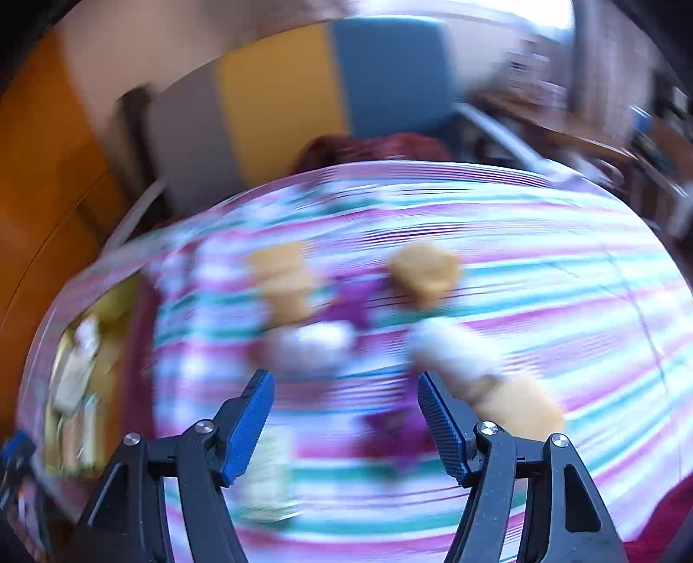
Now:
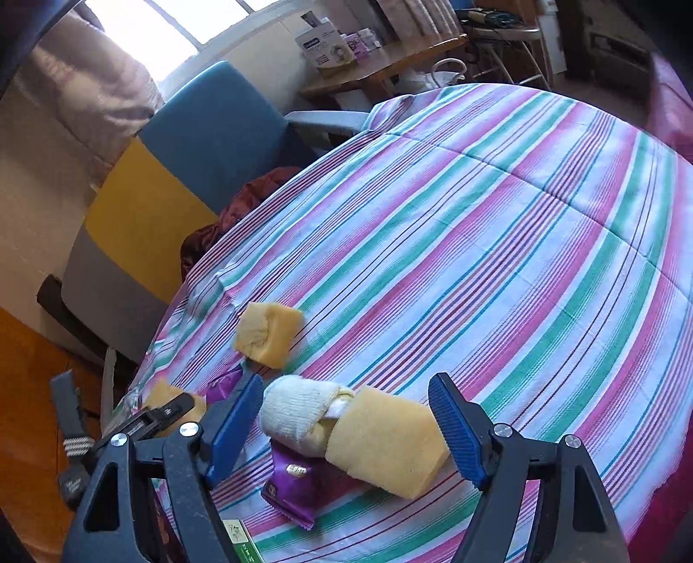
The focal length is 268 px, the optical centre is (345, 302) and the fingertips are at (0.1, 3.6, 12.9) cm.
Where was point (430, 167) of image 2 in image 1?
[584, 245]
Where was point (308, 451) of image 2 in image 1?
[463, 396]
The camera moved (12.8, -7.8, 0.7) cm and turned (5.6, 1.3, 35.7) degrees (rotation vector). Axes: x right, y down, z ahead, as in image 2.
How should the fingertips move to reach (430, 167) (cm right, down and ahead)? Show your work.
Same point in image 1: (584, 245)
Lens distortion: too large to triangulate
Estimated depth ≈ 27.2 cm
Right of the camera ≈ 9.9 cm
Down from the camera ≈ -15.8 cm
Offset = (right, down, depth) - fingertips = (9.9, -15.8, 27.2) - (0.1, 3.6, 12.9) = (9.8, -19.4, 14.3) cm
Between the fingers? no
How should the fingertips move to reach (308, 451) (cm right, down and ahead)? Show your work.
Same point in image 1: (463, 396)
Lens distortion: too large to triangulate
Estimated depth ≈ 15.8 cm
Right of the camera ≈ -2.5 cm
Down from the camera ≈ 10.0 cm
Offset = (right, down, depth) - fingertips = (-2.5, 10.0, 15.8) - (0.1, 3.6, 12.9) = (-2.6, 6.4, 2.9) cm
Between the fingers? no
